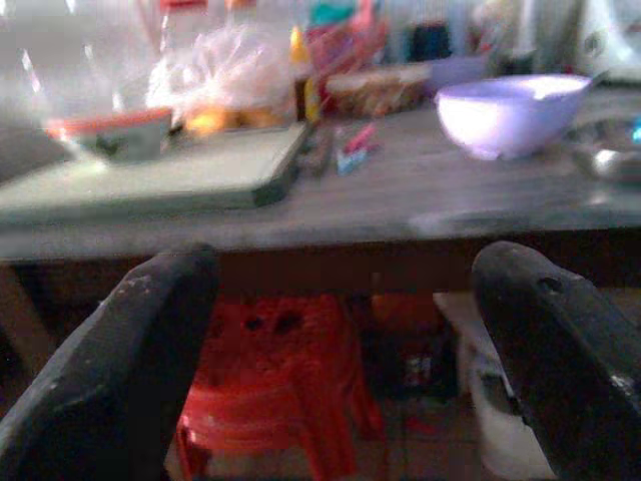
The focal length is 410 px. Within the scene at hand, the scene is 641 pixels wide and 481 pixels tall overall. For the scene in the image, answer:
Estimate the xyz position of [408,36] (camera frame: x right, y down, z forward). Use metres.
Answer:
(0.163, -0.382, 0.762)

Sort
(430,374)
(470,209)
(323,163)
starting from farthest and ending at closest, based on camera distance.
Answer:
(430,374), (323,163), (470,209)

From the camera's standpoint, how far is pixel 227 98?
0.586 meters

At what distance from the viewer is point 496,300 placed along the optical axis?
0.296ft

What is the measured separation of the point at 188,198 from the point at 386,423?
752 mm

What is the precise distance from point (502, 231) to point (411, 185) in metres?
0.091

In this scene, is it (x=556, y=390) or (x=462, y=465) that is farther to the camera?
(x=462, y=465)

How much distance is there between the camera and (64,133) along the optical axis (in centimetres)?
45.6

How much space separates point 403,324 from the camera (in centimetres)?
89.6

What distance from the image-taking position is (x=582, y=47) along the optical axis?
67.0 cm

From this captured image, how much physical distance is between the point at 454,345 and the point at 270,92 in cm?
64.8

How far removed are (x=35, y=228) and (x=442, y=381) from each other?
2.778 ft

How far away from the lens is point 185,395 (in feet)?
0.263

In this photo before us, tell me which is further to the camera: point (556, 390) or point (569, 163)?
point (569, 163)

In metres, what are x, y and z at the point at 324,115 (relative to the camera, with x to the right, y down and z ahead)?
(0.003, -0.200, 0.659)

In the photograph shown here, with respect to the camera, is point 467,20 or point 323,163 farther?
point 467,20

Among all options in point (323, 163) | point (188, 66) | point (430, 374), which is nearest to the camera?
point (323, 163)

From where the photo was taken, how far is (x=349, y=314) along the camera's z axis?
0.659 metres

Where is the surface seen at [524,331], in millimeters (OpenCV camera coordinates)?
(39, 18, 78)

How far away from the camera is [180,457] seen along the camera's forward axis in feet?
2.357

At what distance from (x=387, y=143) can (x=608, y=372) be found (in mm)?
442

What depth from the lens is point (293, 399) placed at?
1.912 ft

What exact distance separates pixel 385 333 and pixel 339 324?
0.314m
